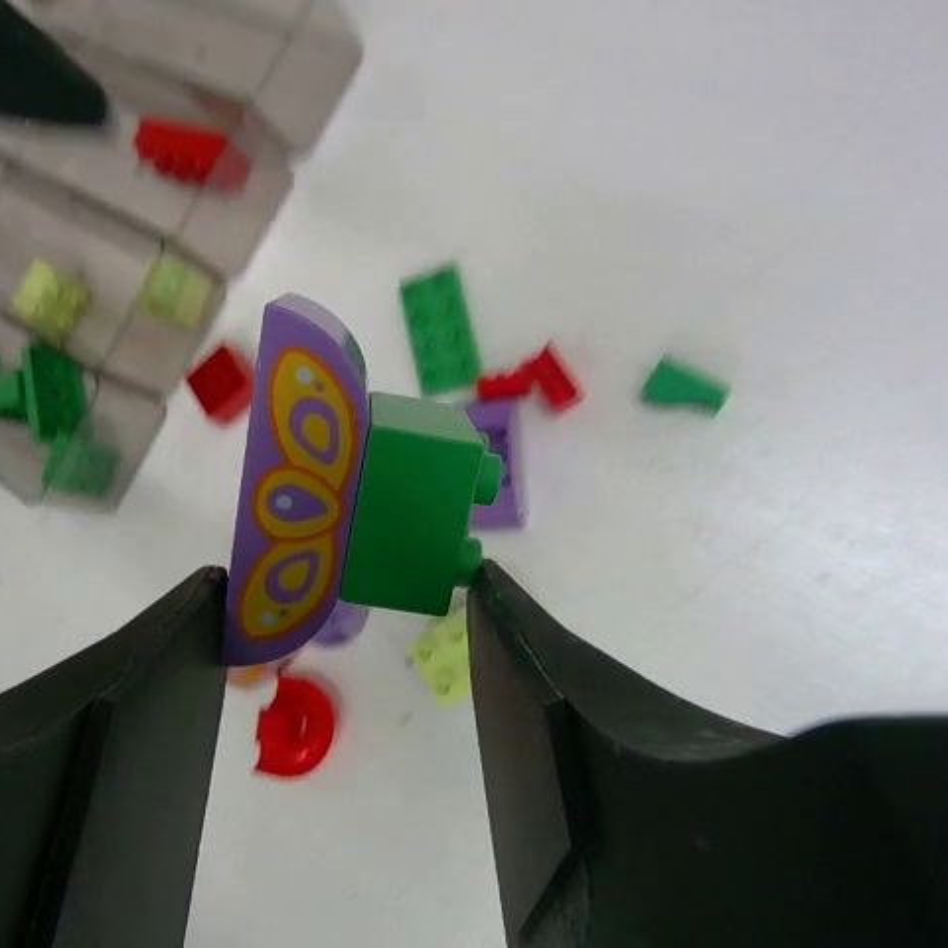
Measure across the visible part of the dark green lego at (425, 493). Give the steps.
Physical size ≈ 3.9 cm
Edges: (408, 609), (440, 402)
Size in pixels = √((440 − 408)² + (609 − 402)²) = 209 px
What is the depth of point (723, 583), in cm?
33.3
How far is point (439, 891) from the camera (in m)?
0.357
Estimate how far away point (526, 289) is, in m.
0.386
